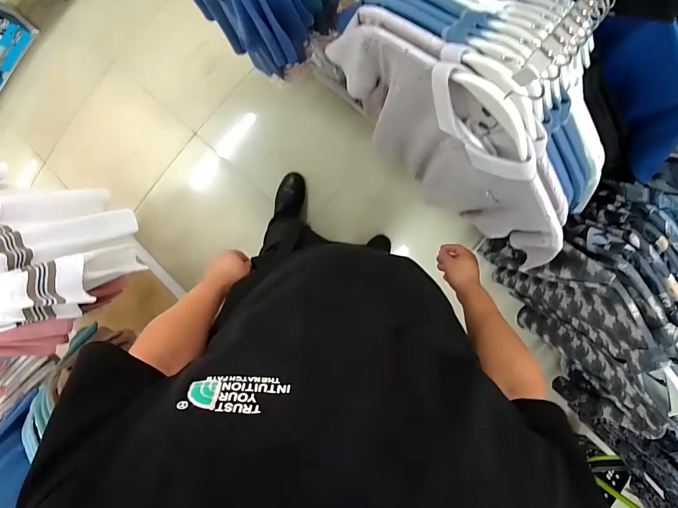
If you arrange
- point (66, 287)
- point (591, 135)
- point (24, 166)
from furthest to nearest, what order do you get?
point (24, 166)
point (66, 287)
point (591, 135)

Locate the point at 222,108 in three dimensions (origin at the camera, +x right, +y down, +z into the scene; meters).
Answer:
(-0.457, -0.600, 1.500)

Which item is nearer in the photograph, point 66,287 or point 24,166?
point 66,287

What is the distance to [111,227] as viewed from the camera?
121.8 centimetres

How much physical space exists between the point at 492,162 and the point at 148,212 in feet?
4.799

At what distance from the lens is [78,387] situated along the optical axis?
0.275 meters

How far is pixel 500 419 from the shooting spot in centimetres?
28.0

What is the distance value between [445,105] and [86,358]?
1.666 feet

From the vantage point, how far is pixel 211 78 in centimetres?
148.4

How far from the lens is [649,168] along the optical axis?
1.633 ft

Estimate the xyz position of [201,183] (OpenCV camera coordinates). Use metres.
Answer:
(-0.546, -0.291, 1.522)

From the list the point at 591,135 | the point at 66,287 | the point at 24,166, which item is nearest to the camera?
the point at 591,135

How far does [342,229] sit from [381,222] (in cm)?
16.0

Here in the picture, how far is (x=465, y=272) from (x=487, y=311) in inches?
4.08

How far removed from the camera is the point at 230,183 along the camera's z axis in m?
1.517

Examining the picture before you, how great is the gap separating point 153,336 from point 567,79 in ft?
2.022

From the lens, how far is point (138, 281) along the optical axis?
4.816ft

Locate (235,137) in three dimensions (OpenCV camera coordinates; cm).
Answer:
(-40.3, -47.2, 151.4)

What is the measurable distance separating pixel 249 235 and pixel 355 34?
108.9 cm

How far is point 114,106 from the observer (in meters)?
1.515

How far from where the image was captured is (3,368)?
0.723 meters

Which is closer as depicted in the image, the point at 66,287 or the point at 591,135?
the point at 591,135
